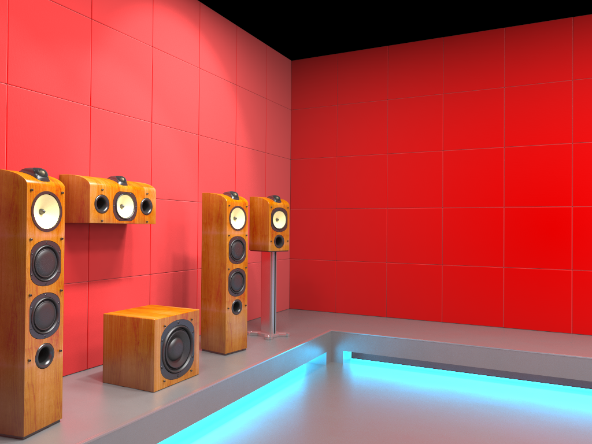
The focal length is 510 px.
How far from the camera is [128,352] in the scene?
2.60m

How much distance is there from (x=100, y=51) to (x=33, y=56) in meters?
0.46

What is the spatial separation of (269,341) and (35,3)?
251cm

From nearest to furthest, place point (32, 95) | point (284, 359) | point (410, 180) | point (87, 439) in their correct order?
point (87, 439), point (32, 95), point (284, 359), point (410, 180)

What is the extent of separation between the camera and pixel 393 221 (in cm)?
468

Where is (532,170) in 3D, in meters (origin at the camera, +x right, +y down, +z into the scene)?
(1.92, -0.42, 4.17)

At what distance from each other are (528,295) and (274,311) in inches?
81.8

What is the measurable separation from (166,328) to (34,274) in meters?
0.78

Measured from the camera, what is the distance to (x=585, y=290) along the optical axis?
3987 millimetres

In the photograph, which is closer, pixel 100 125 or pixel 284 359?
pixel 100 125

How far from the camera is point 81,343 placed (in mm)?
2875

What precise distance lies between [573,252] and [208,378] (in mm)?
2996

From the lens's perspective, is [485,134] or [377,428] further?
[485,134]

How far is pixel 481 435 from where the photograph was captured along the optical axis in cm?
266

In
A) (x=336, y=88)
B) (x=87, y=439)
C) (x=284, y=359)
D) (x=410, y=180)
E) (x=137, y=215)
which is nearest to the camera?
(x=87, y=439)

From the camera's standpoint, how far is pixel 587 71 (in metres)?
4.00

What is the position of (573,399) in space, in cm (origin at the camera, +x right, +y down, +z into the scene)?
(175, 112, 323)

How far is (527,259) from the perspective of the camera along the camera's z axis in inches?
164

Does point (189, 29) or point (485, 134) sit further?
point (485, 134)

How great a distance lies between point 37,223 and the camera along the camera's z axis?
6.61 feet

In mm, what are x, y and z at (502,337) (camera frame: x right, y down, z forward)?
(1563, 872, 3877)

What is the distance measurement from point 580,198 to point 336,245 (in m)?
2.10

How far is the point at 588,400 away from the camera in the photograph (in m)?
3.20
